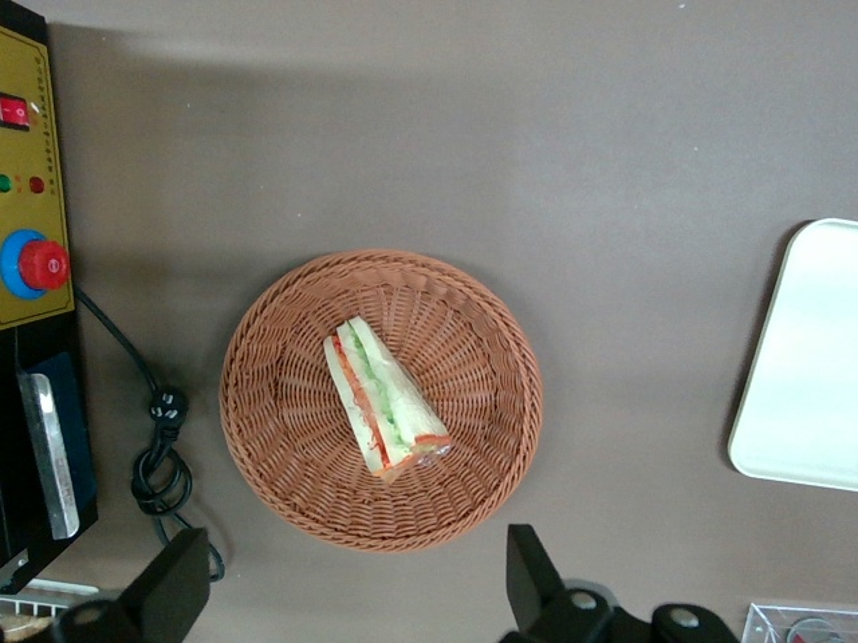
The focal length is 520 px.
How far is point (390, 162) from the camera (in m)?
0.478
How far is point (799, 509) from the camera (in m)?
0.553
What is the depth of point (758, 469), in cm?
54.0
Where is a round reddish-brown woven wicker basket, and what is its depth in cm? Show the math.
Location: (288, 464)
Edges: (220, 400), (542, 400)
Size in pixels = 542 - 220 = 322 px
Actual size: about 29.2 cm
Distance from the camera = focal length * actual size / size in pixels = 520 * 29.2 / 322 = 47.2 cm
